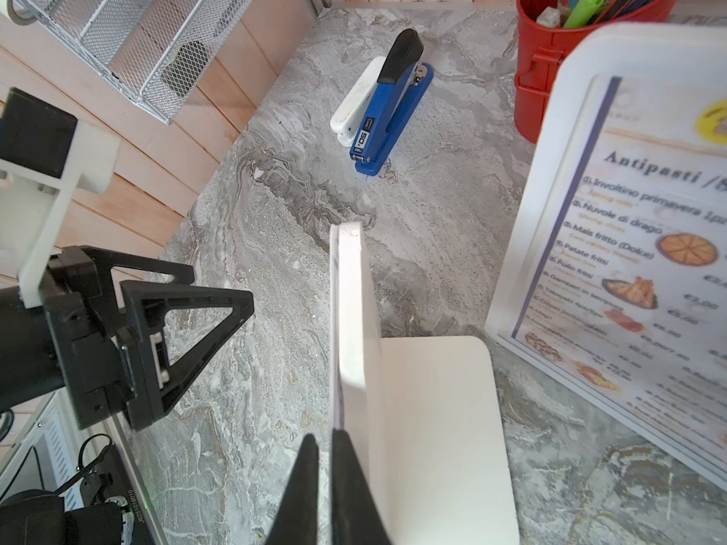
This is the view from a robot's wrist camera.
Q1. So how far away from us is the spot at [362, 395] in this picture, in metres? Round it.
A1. 0.10 metres

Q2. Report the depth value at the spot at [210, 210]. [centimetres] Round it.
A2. 51 centimetres

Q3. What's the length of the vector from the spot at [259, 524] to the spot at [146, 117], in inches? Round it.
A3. 22 inches

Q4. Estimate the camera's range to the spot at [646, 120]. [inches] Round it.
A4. 5 inches

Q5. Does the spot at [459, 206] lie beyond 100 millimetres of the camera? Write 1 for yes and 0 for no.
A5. 1

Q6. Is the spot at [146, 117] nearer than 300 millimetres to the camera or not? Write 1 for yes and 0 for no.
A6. 0

